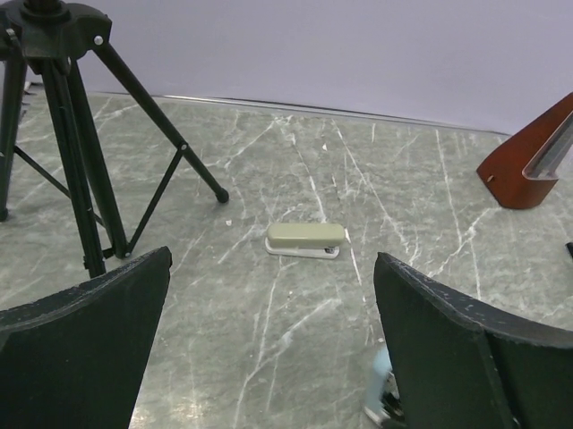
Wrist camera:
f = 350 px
Operator: Robot self-check: advance 30 centimeters in gripper direction; still short of the black tripod stand at (47, 35)?
Options: No | Yes
Robot: No
Operator: How far do I shift left or right to line up with the black tripod stand at (47, 35)?
Options: right 14 centimeters | left 14 centimeters
Robot: left 14 centimeters
